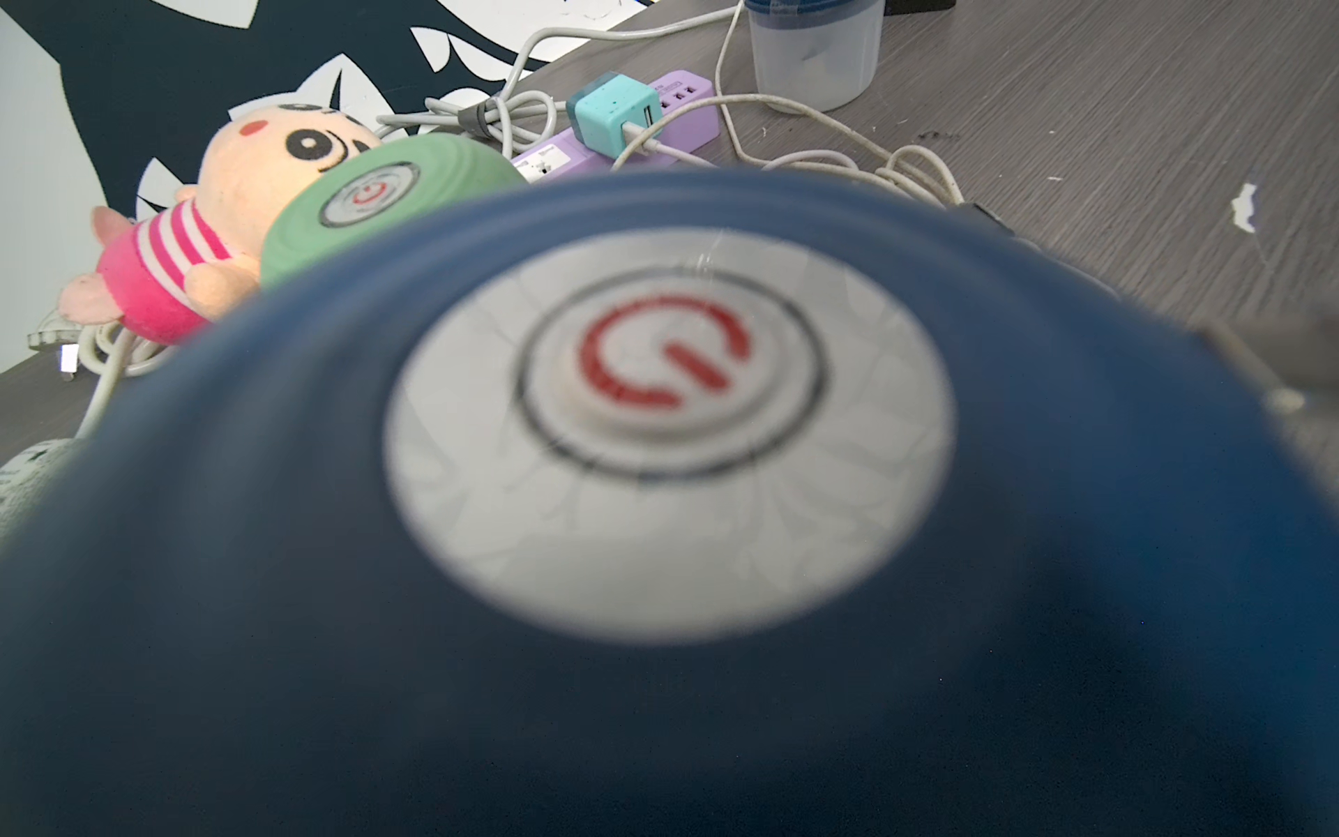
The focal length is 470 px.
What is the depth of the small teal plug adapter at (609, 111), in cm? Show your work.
Actual size ~ 4.9 cm
Edges: (579, 139), (642, 83)
Size in pixels = sqrt((642 - 579)**2 + (139 - 83)**2) = 84 px
Distance from the camera = focal length * actual size / size in pixels = 470 * 4.9 / 84 = 27.4 cm
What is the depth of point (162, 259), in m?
0.257
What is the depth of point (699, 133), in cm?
32.4
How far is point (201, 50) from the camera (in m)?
0.369
